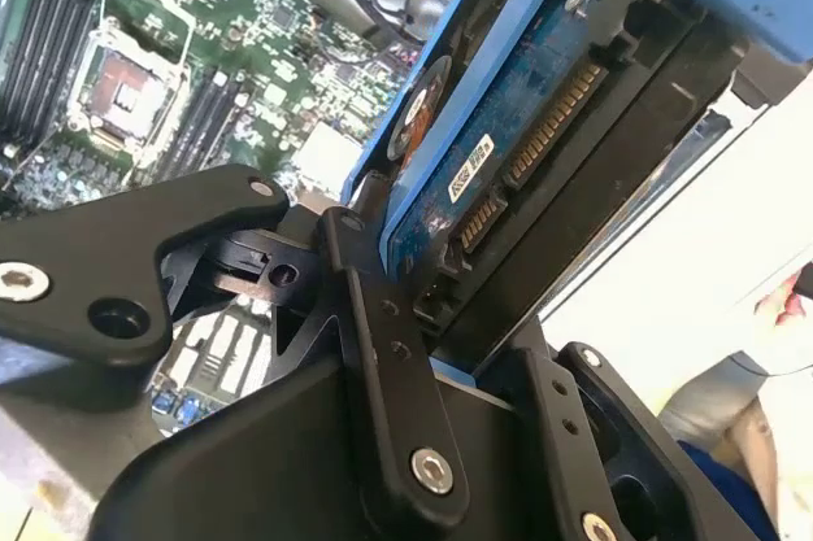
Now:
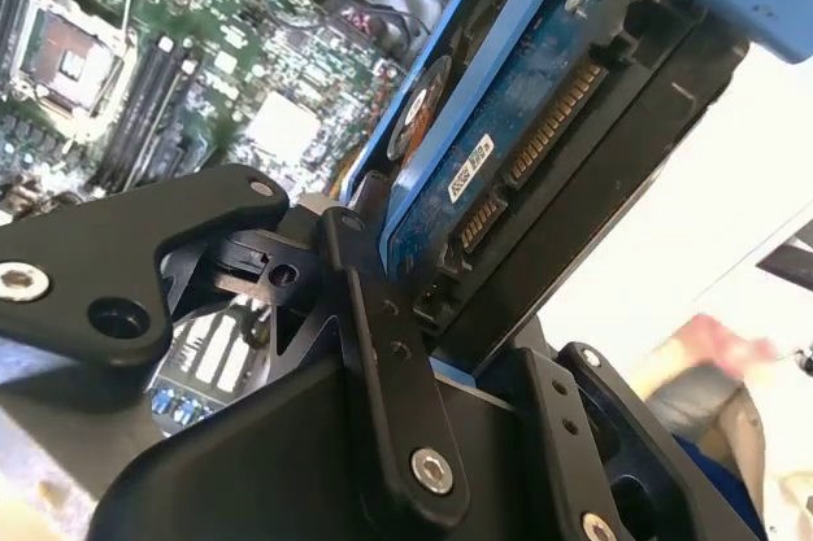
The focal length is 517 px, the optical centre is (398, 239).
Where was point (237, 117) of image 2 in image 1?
[283, 146]
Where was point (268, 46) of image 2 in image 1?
[316, 79]
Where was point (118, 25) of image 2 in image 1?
[175, 60]
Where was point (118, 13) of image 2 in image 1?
[174, 49]
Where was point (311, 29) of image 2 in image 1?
[359, 63]
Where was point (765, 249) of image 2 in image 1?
[792, 268]
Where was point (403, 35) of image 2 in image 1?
hidden
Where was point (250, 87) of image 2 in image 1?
[297, 118]
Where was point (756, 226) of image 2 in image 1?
[779, 247]
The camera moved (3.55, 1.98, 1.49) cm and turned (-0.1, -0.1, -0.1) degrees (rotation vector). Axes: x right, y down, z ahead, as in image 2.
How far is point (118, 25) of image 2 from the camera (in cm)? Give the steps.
Same point in image 1: (175, 60)
Lens distortion: small
Without the rotation = (175, 60) rotated by (0.1, 0.1, 0.1) degrees = (176, 59)
Parallax in x = 176 − 118 = 58 px
Pixels from centre = 176 − 398 = -222 px
Depth = (focal length × move right − pixels from centre × move ahead) ÷ parallax = (517 × 3.55 − (-222) × 1.49) ÷ 58 = (1835.35 − (-330.78)) ÷ 58 = 2166.13 ÷ 58 = 37.3 cm
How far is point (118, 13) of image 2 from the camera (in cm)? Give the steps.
Same point in image 1: (174, 49)
Lens distortion: small
Without the rotation = (174, 49) rotated by (0.1, 0.1, 0.1) degrees = (175, 48)
Parallax in x = 175 − 118 = 57 px
Pixels from centre = 175 − 398 = -223 px
Depth = (focal length × move right − pixels from centre × move ahead) ÷ parallax = (517 × 3.55 − (-223) × 1.49) ÷ 57 = (1835.35 − (-332.27)) ÷ 57 = 2167.62 ÷ 57 = 38.0 cm
